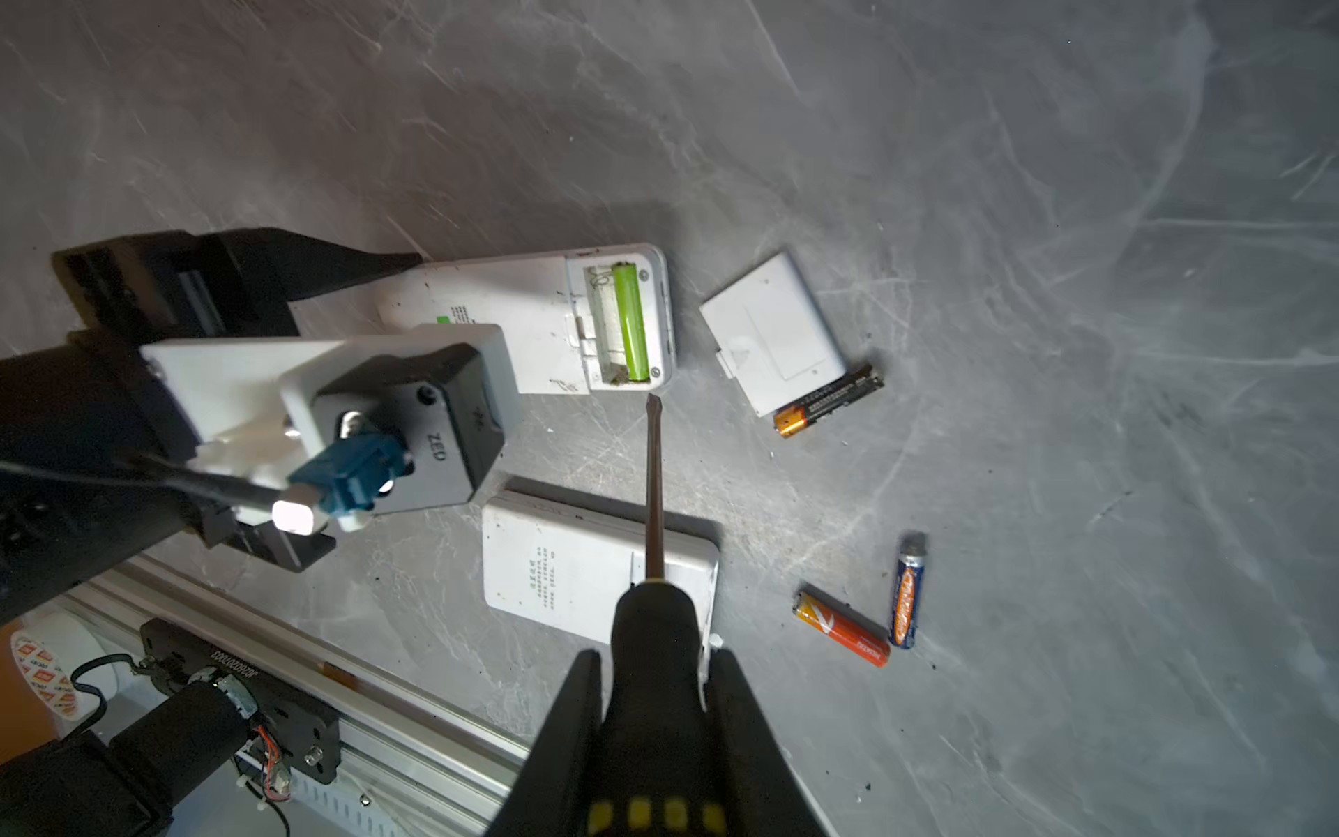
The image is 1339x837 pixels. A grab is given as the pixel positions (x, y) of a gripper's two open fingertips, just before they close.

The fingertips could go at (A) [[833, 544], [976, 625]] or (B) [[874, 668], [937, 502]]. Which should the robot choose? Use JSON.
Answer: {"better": "A", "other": "blocked"}

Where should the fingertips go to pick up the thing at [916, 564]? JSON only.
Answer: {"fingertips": [[868, 584], [944, 598]]}

